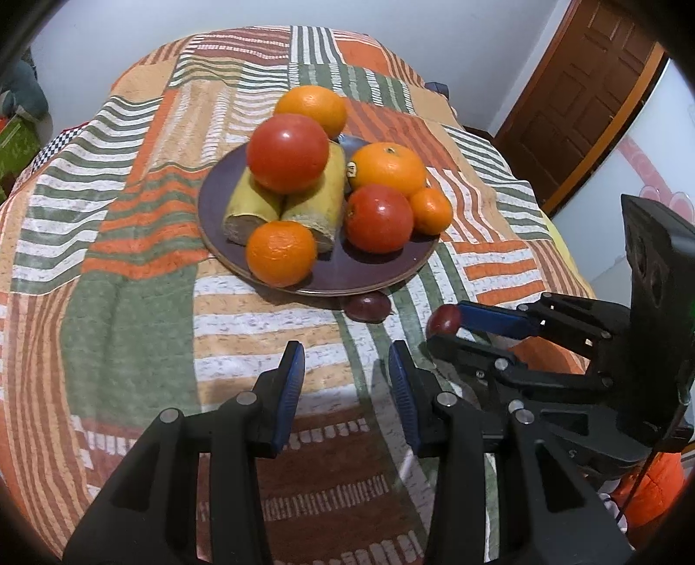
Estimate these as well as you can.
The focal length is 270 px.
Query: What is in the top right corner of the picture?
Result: A brown door
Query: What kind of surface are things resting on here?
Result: They are resting on a patchwork cloth with striped orange, green, white and brown patches.
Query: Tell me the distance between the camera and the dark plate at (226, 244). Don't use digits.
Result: Fifteen centimetres.
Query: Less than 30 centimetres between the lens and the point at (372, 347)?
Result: Yes.
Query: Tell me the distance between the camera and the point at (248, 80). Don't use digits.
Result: Thirty centimetres.
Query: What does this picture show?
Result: A dark purple plate of fruit and vegetables sits on a striped patchwork cloth, with black gripper fingers in the foreground and another black gripper at the right holding a small dark red object.
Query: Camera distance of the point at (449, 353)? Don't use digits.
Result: Fourteen centimetres.
